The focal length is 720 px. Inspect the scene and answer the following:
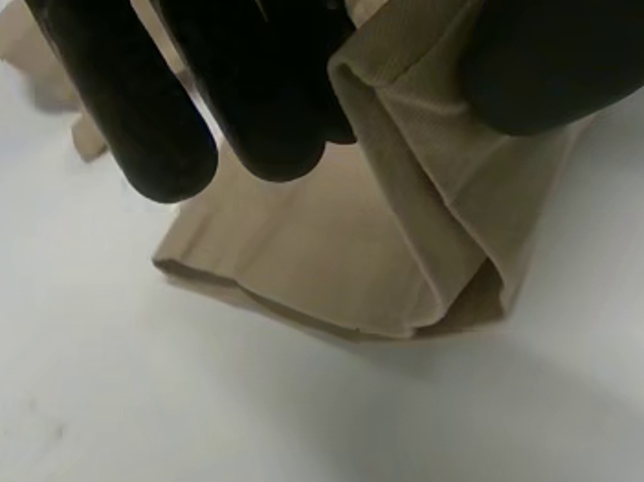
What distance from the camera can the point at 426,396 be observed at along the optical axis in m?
0.230

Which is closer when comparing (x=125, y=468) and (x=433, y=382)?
(x=433, y=382)

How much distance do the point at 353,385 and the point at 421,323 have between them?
3.3cm

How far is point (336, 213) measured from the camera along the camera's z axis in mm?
284

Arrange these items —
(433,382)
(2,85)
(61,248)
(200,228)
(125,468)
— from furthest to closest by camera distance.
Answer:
1. (2,85)
2. (61,248)
3. (200,228)
4. (125,468)
5. (433,382)

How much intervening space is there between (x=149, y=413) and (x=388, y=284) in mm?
105

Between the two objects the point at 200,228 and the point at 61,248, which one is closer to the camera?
the point at 200,228

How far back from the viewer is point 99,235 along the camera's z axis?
1.160 feet

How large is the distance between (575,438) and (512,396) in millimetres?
22

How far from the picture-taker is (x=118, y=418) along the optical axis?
0.944ft

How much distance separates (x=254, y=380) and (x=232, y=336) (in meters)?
0.023

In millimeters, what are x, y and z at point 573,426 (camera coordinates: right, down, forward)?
(71, 52, 205)

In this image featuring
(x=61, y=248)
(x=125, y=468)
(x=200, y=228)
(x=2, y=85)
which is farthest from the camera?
(x=2, y=85)

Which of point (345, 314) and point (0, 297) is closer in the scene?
point (345, 314)

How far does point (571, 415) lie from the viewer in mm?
206

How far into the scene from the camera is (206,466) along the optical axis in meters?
0.257

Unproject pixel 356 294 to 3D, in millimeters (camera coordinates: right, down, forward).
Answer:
(13, 19, 260)

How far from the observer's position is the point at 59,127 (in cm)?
42.7

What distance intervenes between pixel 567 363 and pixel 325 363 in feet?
0.272

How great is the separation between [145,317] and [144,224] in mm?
52

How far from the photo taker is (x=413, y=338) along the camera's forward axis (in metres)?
0.243

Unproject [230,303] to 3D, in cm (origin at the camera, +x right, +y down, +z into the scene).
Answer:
(-3.6, 2.4, 29.1)

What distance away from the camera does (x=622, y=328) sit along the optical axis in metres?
0.211
